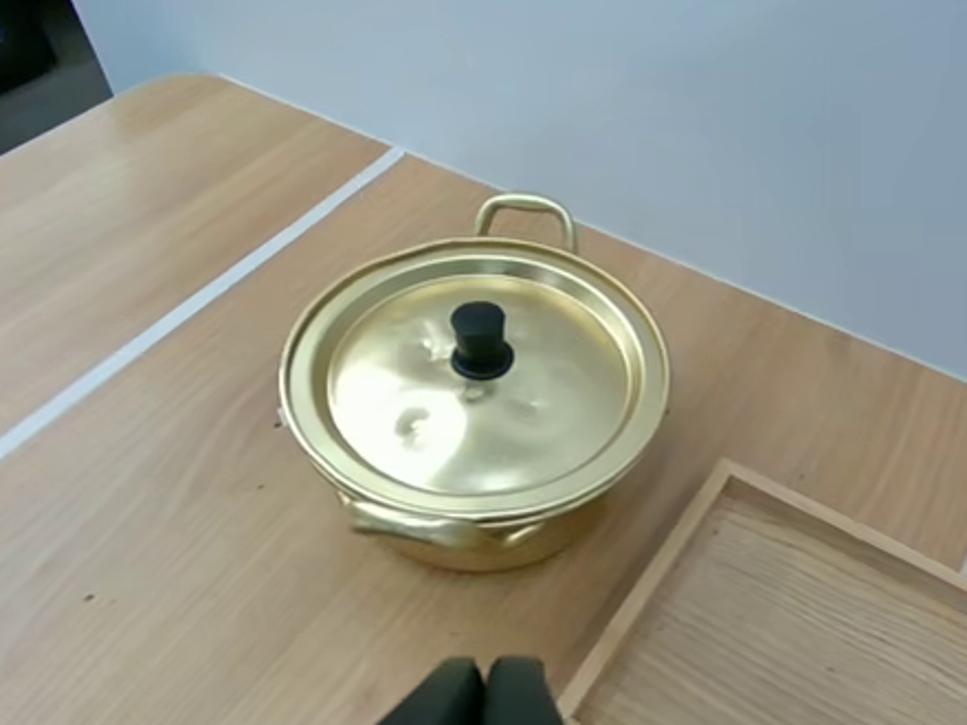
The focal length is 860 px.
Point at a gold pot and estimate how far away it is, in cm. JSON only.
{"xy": [475, 383], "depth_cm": 36.8}
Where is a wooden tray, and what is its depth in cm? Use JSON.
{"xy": [840, 712], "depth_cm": 35.6}
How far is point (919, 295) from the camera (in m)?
0.47
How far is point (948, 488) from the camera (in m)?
0.44
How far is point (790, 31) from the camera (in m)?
0.41
